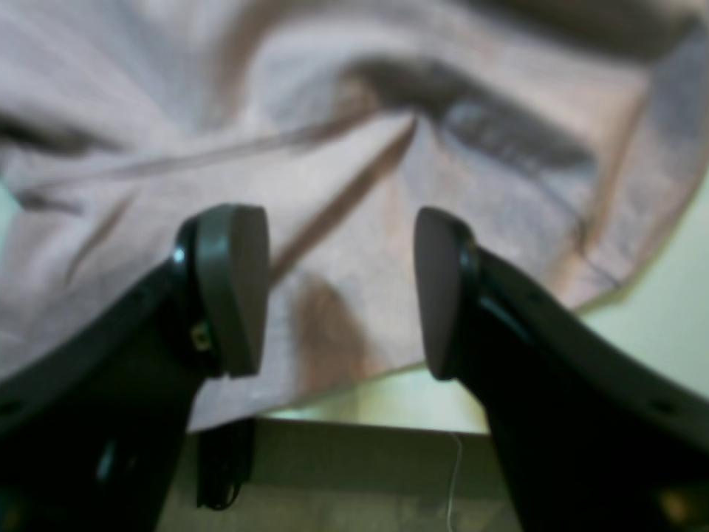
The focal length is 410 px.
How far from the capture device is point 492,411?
83mm

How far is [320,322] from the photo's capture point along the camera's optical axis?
0.465 ft

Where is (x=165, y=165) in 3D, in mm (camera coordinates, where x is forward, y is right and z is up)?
(136, -65, 34)

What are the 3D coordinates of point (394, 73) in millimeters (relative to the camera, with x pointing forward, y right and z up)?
(137, 13, 65)

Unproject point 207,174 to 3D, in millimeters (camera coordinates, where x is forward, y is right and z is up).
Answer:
(137, -50, 31)

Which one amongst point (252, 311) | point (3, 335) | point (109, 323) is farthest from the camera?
point (3, 335)

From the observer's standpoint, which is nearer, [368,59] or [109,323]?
[109,323]

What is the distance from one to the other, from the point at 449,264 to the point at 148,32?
4.97 inches

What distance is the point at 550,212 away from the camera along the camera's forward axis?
151 millimetres

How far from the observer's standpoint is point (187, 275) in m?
0.078

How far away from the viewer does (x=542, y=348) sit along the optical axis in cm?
6.6

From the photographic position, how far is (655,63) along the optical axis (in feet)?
0.482

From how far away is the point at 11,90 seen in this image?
0.418 feet

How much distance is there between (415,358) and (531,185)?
7.5cm

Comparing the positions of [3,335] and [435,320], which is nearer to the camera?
[435,320]

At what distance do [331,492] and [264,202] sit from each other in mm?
882

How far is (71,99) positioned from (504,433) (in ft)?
0.524

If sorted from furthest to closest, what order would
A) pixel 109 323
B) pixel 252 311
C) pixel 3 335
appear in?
pixel 3 335
pixel 252 311
pixel 109 323

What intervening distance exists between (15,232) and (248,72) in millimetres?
95

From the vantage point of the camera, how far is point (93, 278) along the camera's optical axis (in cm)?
13.2

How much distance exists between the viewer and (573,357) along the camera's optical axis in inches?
2.43

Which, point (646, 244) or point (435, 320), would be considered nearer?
point (435, 320)
